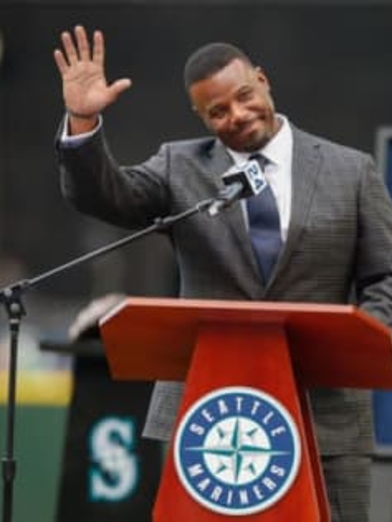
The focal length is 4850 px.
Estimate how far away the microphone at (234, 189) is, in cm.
1257.0
